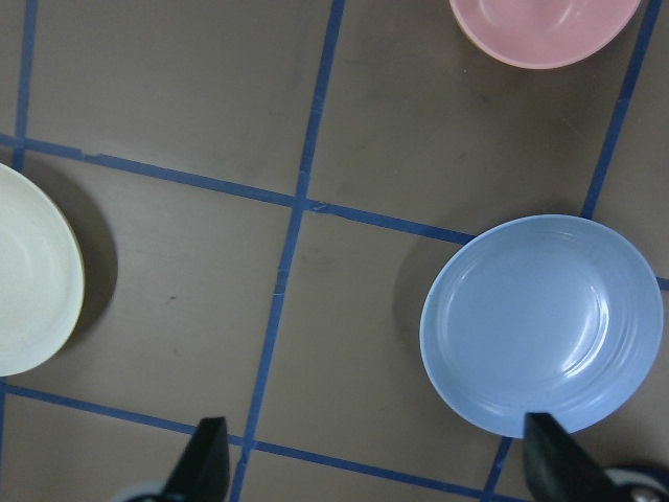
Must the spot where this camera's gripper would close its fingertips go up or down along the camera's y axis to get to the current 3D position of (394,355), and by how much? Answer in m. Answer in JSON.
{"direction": "down", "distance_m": 0.037}

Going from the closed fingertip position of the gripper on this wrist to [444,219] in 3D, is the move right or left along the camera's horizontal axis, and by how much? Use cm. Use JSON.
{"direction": "right", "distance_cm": 8.0}

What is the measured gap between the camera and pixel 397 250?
42.3cm

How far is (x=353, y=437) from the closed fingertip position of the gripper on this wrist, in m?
0.327

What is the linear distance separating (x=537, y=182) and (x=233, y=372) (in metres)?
0.318

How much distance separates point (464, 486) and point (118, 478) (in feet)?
1.127

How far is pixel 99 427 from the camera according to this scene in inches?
18.70

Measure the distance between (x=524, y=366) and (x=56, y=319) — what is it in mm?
423

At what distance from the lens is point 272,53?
15.44 inches

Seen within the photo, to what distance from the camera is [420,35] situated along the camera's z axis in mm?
384

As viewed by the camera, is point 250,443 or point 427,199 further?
point 250,443

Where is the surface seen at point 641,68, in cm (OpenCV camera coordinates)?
(24.0, -14.4, 38.0)

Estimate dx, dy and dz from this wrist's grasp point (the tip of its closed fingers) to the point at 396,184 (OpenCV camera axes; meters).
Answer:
(0.039, -0.114, 0.250)

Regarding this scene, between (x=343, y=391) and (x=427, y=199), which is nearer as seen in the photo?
(x=427, y=199)

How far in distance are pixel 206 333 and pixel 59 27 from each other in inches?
11.22

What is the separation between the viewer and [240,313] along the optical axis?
442 mm

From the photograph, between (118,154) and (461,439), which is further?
(461,439)

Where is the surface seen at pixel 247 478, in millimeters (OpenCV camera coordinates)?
(-88, 224, 479)

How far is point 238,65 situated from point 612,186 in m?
0.323

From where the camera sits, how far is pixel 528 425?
14.2 centimetres

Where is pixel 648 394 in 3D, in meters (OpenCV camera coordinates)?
(0.284, 0.131, 0.440)

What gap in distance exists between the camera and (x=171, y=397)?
464mm

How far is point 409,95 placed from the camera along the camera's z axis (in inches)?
15.50

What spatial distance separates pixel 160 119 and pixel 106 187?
78 mm

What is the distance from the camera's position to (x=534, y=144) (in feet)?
1.303
